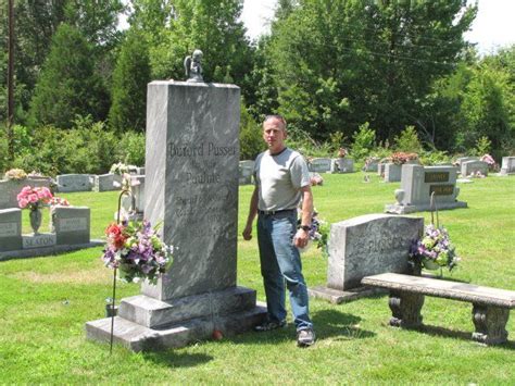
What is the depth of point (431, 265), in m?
8.730
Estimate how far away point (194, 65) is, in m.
6.461
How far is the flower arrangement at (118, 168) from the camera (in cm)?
971.1
